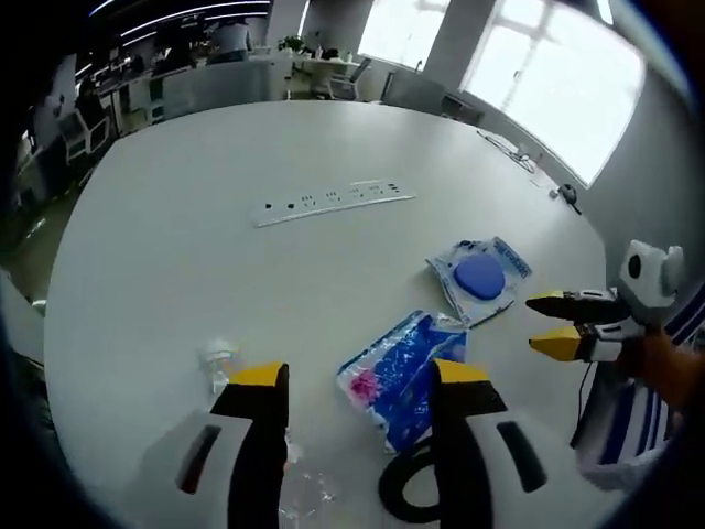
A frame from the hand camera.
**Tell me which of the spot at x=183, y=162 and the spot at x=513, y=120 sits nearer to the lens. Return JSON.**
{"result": "spot at x=183, y=162"}

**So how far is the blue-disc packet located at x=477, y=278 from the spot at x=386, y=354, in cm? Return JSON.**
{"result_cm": 18.9}

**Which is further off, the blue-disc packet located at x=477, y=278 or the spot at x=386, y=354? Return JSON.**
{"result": "blue-disc packet located at x=477, y=278"}

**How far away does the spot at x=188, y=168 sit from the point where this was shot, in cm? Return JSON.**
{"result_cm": 33.0}

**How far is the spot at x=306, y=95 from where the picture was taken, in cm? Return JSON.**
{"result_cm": 307.4}

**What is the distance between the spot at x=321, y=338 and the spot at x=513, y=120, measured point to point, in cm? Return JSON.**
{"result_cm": 255.6}

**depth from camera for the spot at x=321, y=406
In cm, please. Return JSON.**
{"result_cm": 18.3}

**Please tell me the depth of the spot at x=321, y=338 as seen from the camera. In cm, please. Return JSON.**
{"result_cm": 22.4}

